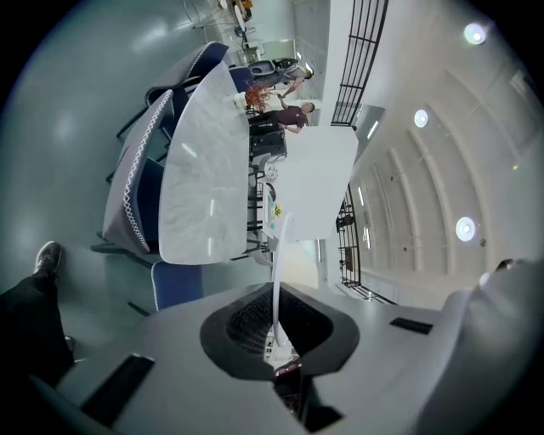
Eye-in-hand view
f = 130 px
In this image, the depth of the surface at (291, 120) is roughly 2.2m.
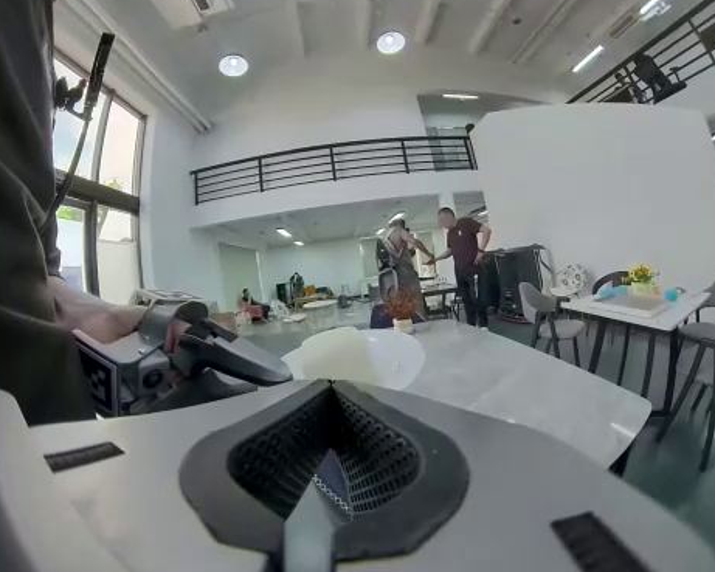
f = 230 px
In this image, the depth of the surface at (324, 182) is roughly 4.2m.
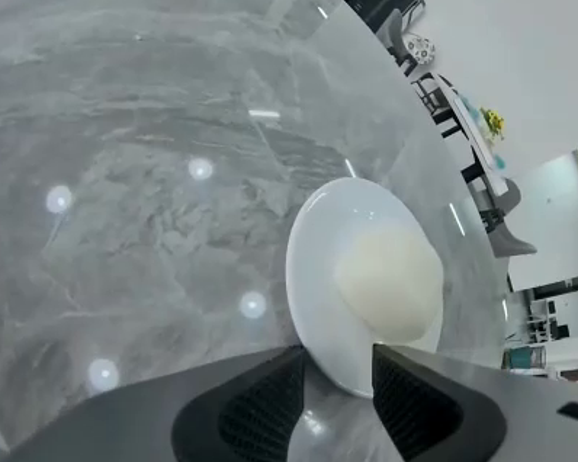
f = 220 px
In this image, the depth of the surface at (279, 301) is roughly 0.1m.
